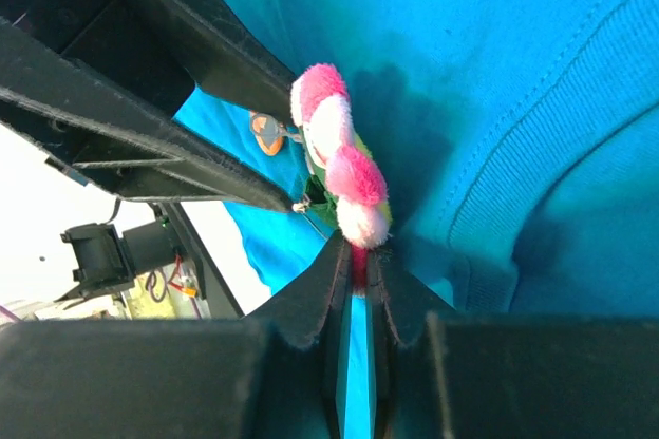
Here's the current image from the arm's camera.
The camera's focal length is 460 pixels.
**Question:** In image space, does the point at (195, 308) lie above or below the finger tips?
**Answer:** below

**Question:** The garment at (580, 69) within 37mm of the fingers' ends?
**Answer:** no

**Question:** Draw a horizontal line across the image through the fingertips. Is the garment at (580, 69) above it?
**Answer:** yes

